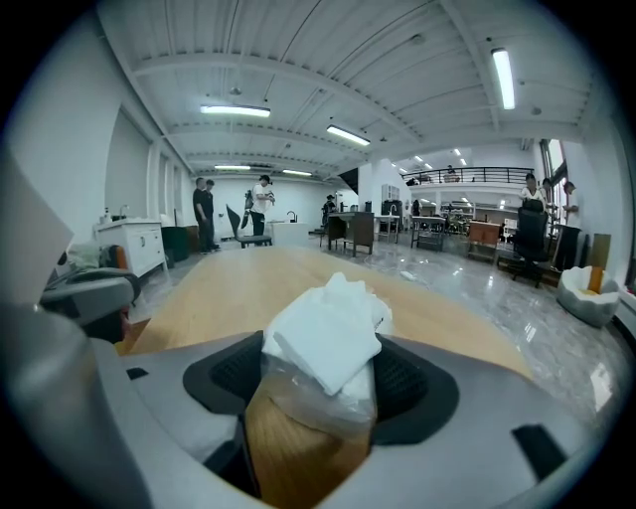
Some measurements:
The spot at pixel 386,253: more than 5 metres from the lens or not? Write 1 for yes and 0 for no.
0
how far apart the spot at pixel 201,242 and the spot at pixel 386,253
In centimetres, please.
As the crow flies, the spot at pixel 201,242 to the spot at pixel 386,253 is 406.1 centimetres.
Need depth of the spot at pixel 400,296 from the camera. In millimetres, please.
From the lens, the spot at pixel 400,296 is about 279 millimetres away.
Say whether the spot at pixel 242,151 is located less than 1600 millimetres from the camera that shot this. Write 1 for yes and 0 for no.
0
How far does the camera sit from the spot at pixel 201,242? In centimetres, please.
The range from the camera to the spot at pixel 201,242 is 297.9 centimetres.
